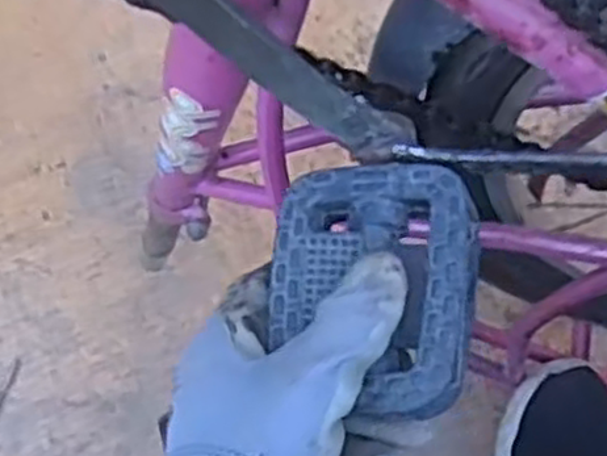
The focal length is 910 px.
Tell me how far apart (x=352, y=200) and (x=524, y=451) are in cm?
41.4

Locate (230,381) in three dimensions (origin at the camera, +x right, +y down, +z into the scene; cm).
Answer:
(-2.5, 5.3, 31.0)

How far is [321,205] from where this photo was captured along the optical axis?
14.00 inches

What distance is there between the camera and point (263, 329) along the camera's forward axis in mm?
340

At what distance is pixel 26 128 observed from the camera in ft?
2.807

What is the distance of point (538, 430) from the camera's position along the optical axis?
686 millimetres

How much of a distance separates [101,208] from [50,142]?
8.1 cm

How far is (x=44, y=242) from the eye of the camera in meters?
0.821

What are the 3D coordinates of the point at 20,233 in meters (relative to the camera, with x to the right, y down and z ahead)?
(-0.254, 0.006, 0.823)

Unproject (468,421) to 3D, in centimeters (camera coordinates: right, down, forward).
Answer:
(14.6, 17.1, 78.6)

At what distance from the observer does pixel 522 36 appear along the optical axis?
1.070 feet

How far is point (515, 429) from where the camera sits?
2.277 ft

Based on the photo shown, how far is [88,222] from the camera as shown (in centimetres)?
82.8

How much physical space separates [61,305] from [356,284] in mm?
536

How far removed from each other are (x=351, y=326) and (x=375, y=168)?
7.0 cm

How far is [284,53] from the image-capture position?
31.2cm
